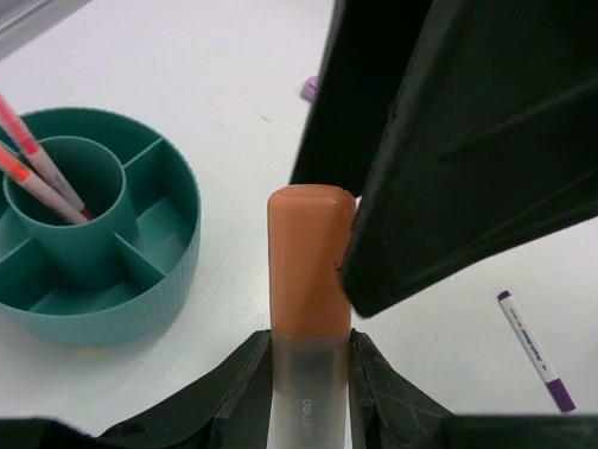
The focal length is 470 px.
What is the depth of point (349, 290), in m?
0.093
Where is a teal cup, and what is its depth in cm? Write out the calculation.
Location: (101, 282)
Opposite edges: (72, 108), (72, 345)
Size in pixels = 345 − 108 = 237 px
Actual size ≈ 15.7 cm
Distance from the camera = focal length × actual size ÷ size in pixels = 470 × 15.7 ÷ 237 = 31.1 cm
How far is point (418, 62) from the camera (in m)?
0.080
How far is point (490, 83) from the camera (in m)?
0.079
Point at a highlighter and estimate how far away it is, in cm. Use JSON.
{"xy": [309, 214], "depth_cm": 11.9}
